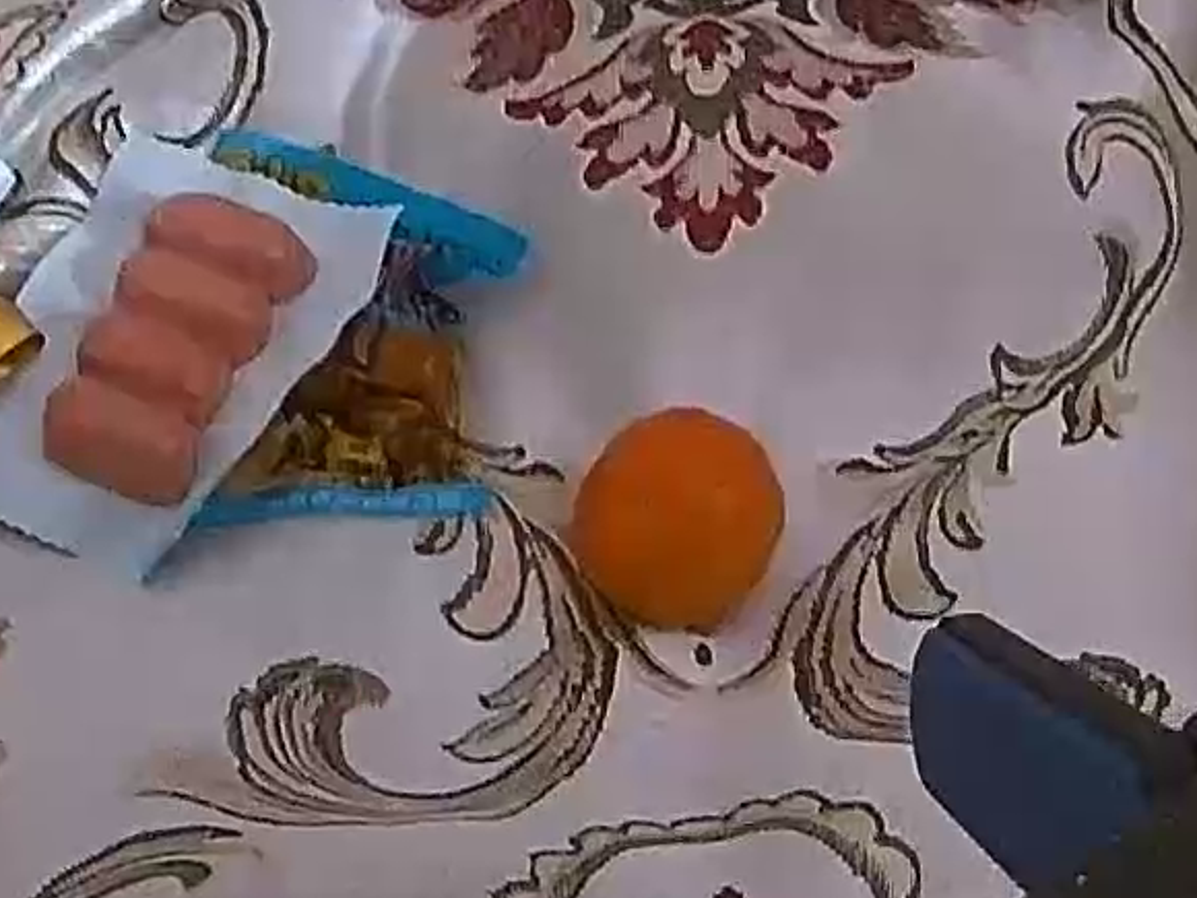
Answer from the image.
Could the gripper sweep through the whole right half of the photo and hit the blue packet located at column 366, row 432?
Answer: No
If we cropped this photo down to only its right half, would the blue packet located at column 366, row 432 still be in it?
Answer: No
